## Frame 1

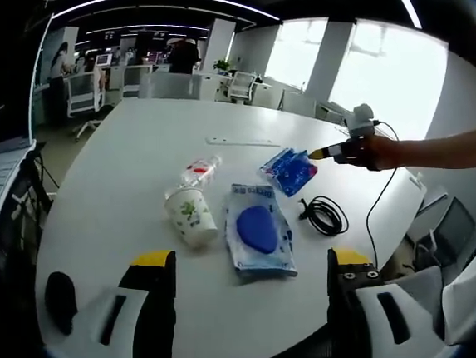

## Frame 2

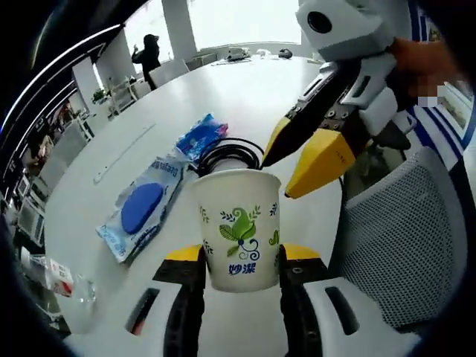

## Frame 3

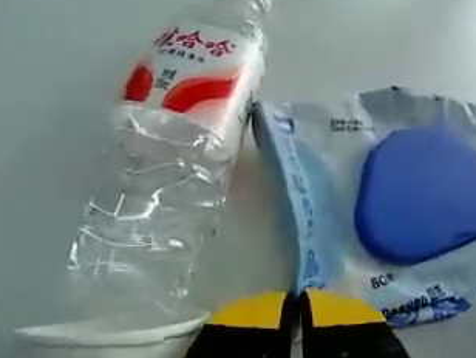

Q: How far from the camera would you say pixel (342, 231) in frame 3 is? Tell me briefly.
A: Around 5.7 inches.
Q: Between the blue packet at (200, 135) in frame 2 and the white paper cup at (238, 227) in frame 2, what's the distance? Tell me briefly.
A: I get 11.5 inches.
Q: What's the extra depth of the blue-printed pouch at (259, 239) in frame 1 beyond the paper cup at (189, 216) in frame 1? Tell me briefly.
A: Roughly 1.7 inches.
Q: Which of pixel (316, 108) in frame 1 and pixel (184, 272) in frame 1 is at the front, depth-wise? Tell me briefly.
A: The nearer one is pixel (184, 272) in frame 1.
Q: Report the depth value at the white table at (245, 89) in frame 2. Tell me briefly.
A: Around 21.2 inches.
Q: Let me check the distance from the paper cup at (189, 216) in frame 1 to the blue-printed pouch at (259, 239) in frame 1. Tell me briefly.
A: Estimated: 5.1 inches.
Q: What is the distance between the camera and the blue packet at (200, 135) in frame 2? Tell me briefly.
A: 13.3 inches, roughly.
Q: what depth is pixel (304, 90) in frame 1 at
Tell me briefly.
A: It's about 118.3 inches away.
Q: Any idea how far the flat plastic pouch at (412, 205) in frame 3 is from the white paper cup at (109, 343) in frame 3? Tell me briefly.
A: Just about 6.3 inches.
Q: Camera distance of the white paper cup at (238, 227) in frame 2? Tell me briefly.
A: The depth is 3.5 inches.
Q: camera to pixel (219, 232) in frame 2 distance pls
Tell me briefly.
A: Estimated at 3.6 inches.
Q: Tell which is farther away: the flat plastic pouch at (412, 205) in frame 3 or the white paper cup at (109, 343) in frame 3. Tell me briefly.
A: The flat plastic pouch, I'd say.
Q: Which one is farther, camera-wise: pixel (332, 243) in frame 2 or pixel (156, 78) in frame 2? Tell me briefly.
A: The farther one is pixel (156, 78) in frame 2.
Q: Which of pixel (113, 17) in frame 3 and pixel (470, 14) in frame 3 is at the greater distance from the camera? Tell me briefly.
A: Pixel (470, 14) in frame 3 is deeper.
